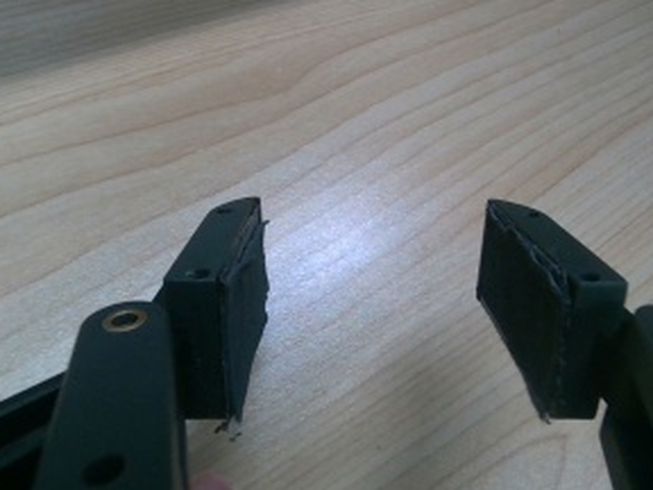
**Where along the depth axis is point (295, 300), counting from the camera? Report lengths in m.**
0.121 meters

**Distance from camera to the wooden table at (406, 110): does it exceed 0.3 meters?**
no

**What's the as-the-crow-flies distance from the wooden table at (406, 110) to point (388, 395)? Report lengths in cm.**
9.1 centimeters

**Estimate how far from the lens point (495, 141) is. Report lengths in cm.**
16.0 centimeters

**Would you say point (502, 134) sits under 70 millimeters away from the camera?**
no

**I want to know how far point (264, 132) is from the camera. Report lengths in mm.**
142 millimeters

